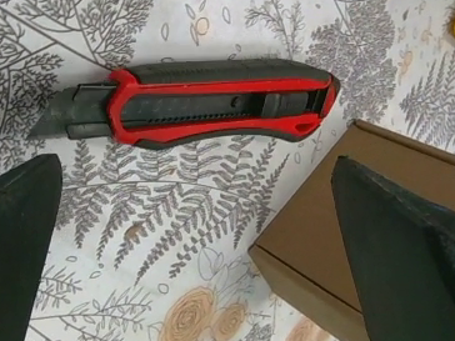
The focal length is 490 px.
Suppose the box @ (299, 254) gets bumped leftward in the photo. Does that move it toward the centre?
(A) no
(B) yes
(B) yes

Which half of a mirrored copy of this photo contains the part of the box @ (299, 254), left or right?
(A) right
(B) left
(B) left

